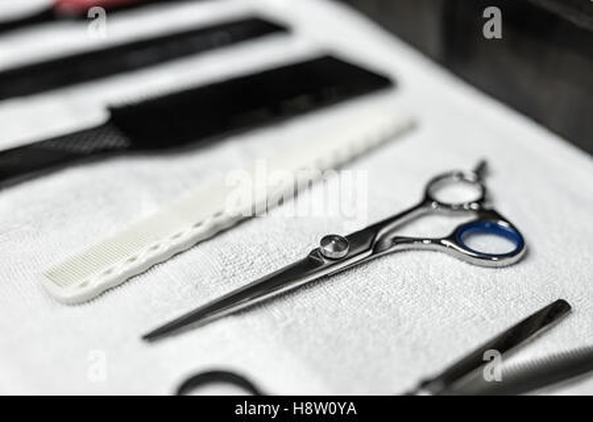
Prompt: Could you tell me how long the scissors blade @ (247, 296) is in the real world?
Response: About 71 mm, I think.

Prompt: wondering how long the blue finger rest insert @ (490, 231) is
Response: Approximately 26 mm.

Prompt: How far off is the hair cutting scissors @ (373, 248) from whoever took this picture?
Response: Approximately 434 mm.

Prompt: depth from camera for the scissors blade @ (247, 296)
Response: The depth is 408 mm.

